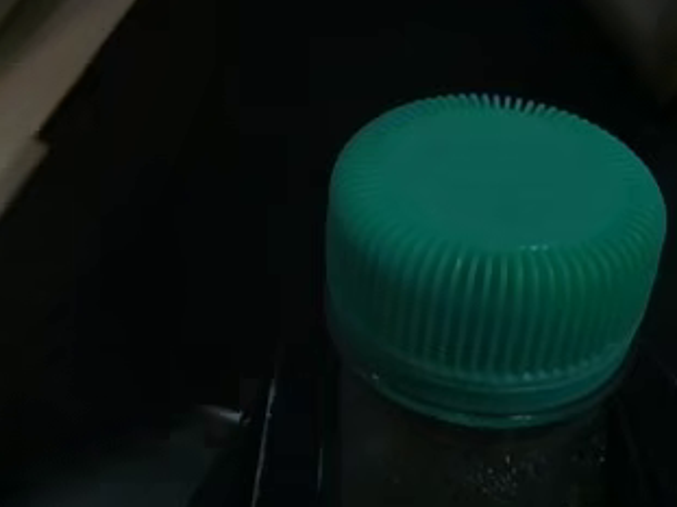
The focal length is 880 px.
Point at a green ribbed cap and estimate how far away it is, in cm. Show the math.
Pixel: (493, 225)
Endpoints: (328, 229), (648, 293)
Size in pixels = √((648 - 328)² + (293 - 229)²) = 326 px
Real size ≈ 2.7 cm
Depth = focal length · real size / size in pixels = 880 · 2.7 / 326 = 7.3 cm
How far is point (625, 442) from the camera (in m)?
0.08
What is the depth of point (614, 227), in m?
0.07
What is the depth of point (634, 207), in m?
0.07
